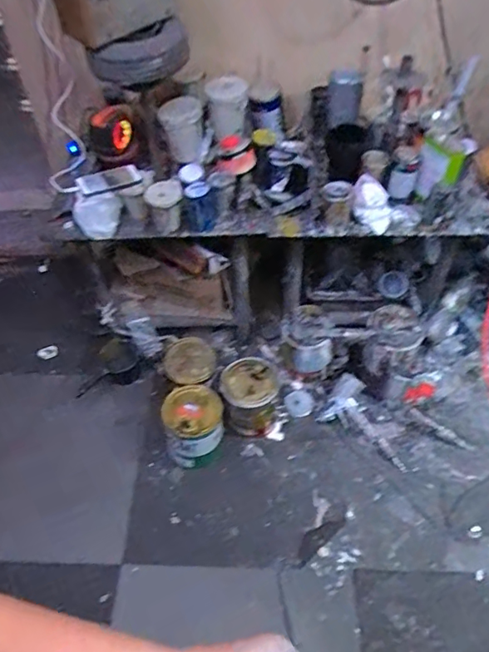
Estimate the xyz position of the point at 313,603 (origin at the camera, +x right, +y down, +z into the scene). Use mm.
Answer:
(173, 692, 1283)

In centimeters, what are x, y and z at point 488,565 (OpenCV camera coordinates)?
(63.5, 62.2, 133.9)

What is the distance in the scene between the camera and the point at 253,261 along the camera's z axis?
1560 mm

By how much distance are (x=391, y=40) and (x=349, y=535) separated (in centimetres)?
137.6

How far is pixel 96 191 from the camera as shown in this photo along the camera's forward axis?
1341 mm

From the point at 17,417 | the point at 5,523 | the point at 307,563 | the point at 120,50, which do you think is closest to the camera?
the point at 120,50

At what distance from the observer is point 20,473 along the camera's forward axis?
1741 millimetres

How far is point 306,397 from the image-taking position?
1690 mm

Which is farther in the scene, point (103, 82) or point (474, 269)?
point (474, 269)

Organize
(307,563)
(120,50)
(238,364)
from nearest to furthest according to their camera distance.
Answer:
(120,50), (307,563), (238,364)

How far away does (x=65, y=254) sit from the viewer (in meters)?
2.059

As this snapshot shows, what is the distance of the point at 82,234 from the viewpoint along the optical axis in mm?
1424

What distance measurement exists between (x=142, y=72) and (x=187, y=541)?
4.067ft

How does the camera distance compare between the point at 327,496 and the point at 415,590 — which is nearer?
the point at 415,590

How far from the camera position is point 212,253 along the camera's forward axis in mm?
1418

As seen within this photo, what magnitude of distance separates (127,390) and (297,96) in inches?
42.53

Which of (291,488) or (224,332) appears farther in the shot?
(224,332)

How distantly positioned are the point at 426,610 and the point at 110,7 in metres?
1.585

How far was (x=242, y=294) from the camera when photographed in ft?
5.439

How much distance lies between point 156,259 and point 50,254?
0.680 metres

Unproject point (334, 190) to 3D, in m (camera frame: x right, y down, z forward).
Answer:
(0.229, -0.344, 1.308)

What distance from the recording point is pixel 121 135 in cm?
150.3

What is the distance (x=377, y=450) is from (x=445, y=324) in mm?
493
